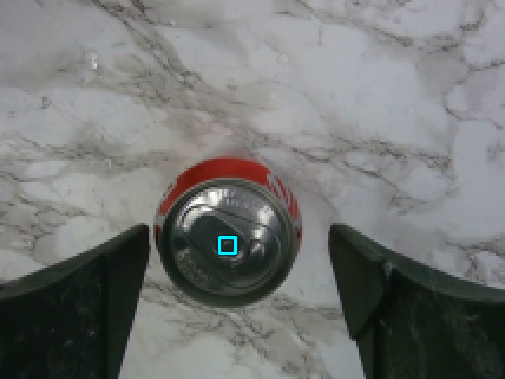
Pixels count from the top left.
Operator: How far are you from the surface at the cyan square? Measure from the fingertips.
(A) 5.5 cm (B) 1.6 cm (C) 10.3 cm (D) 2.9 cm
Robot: (D)
